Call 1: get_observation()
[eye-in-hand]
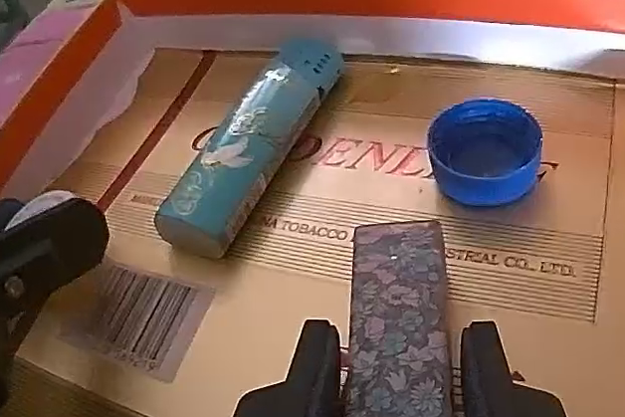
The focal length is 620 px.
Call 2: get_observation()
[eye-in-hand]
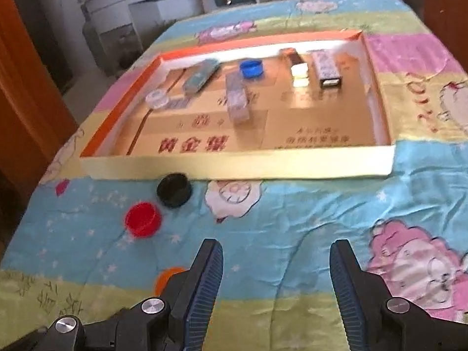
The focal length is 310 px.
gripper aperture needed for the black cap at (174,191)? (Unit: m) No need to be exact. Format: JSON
{"answer_m": 0.03}

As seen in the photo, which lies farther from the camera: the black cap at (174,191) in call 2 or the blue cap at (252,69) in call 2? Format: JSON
{"answer": "blue cap"}

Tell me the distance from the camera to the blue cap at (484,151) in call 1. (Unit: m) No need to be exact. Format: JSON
{"answer_m": 0.16}

